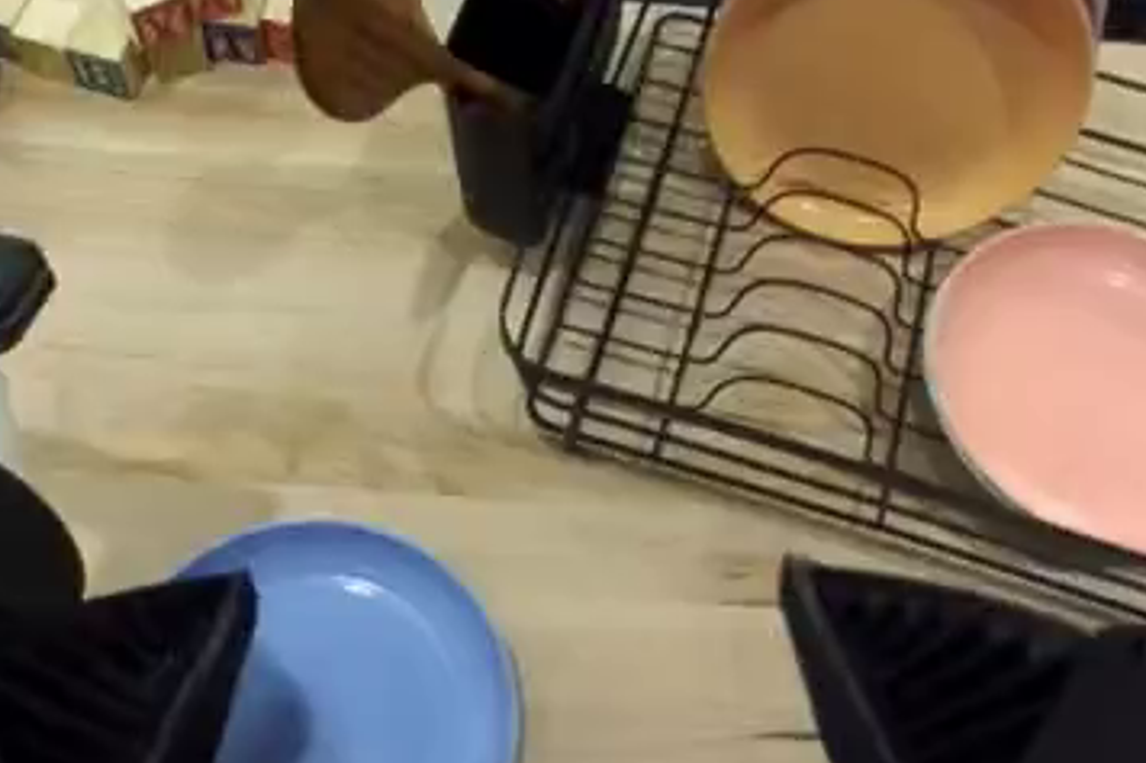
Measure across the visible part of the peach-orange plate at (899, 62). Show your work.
True size ≈ 17.6 cm
Edges: (703, 82), (1092, 82)
Size in pixels = 1092 - 703 = 389 px
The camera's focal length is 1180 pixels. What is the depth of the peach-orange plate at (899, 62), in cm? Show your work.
Depth = focal length * true size / size in pixels = 1180 * 17.6 / 389 = 53.4 cm
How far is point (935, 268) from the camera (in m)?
0.625
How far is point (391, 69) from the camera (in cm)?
44.1
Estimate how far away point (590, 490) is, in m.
0.567
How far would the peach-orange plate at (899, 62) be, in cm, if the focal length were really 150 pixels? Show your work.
Depth = focal length * true size / size in pixels = 150 * 17.6 / 389 = 6.8 cm
